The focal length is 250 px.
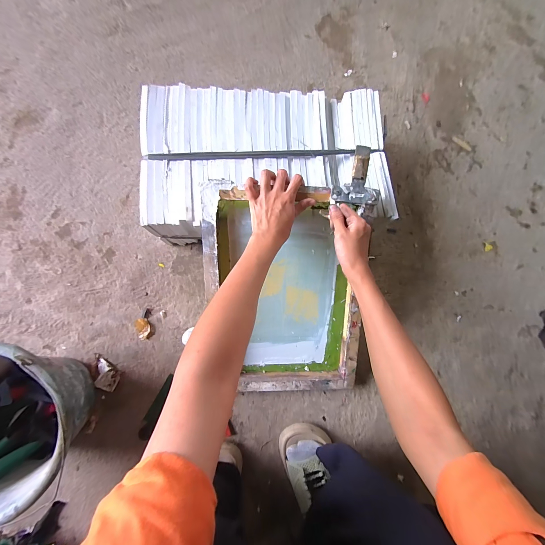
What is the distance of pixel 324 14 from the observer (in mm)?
687

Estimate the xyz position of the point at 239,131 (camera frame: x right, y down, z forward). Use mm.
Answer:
(-63, -268, 469)

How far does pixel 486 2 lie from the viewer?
0.723m

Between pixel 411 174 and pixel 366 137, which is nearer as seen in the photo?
pixel 366 137

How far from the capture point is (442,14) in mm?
713

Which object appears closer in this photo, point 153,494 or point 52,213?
point 153,494

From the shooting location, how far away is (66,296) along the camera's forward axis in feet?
1.736

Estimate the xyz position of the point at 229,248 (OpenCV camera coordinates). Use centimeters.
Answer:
(-7.9, -4.5, 45.3)

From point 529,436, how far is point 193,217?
2.839 feet

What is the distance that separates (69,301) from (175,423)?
0.497 m

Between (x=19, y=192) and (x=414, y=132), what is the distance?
96.3 centimetres

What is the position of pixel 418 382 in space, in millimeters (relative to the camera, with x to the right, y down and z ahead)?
(171, 128, 288)

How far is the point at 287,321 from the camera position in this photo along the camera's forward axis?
0.502m

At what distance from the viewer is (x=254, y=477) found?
0.514 meters

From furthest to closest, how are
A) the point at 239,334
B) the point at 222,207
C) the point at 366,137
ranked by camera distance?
1. the point at 366,137
2. the point at 222,207
3. the point at 239,334

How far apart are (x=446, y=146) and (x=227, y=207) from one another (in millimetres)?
618

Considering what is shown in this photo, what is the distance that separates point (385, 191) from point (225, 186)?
0.294 metres

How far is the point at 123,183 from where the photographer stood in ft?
1.903

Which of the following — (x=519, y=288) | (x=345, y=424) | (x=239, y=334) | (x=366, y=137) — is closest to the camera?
(x=239, y=334)

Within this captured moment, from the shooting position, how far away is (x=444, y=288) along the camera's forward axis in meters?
0.598

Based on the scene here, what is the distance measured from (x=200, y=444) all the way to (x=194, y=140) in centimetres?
47.3

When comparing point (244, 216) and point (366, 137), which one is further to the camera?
point (366, 137)

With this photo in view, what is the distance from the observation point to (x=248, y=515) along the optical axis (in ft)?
1.639
